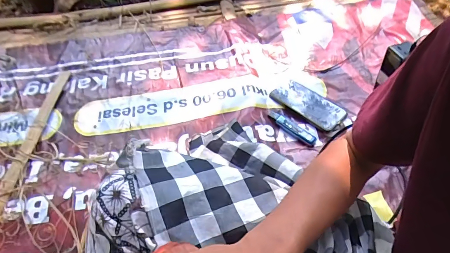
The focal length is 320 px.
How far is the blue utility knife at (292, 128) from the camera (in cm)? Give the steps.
Edges: (268, 113), (315, 143)
True size parallel to the image plane ≈ 12.4 cm
Size in the image = sqrt((315 - 268)^2 + (143 - 113)^2) = 56 px
Depth = focal length * true size / size in the image = 320 * 12.4 / 56 = 70.9 cm
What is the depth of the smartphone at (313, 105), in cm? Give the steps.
Edges: (278, 86), (340, 123)
True size parallel to the image plane ≈ 16.6 cm
Size in the image = sqrt((340 - 278)^2 + (123 - 86)^2) = 72 px
Depth = focal length * true size / size in the image = 320 * 16.6 / 72 = 73.8 cm
